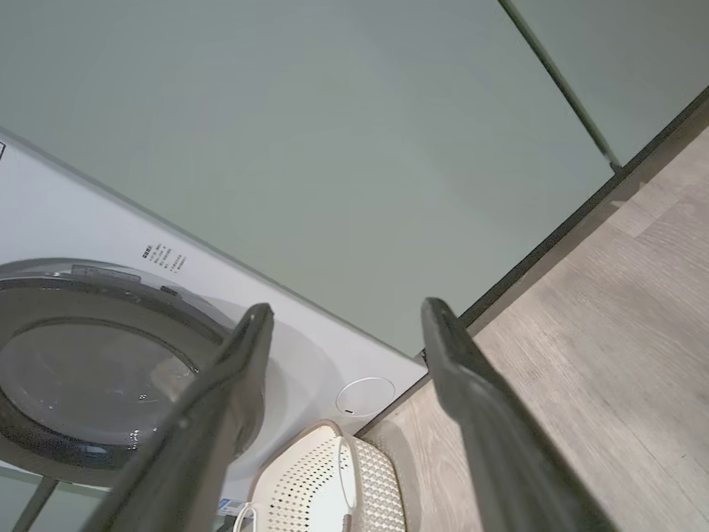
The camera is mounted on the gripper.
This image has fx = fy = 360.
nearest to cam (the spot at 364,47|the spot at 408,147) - The spot at 364,47.
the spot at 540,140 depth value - 474 mm.
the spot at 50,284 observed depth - 401 mm.
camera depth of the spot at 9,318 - 433 mm.
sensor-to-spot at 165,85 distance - 350 mm.
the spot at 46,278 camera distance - 401 mm.
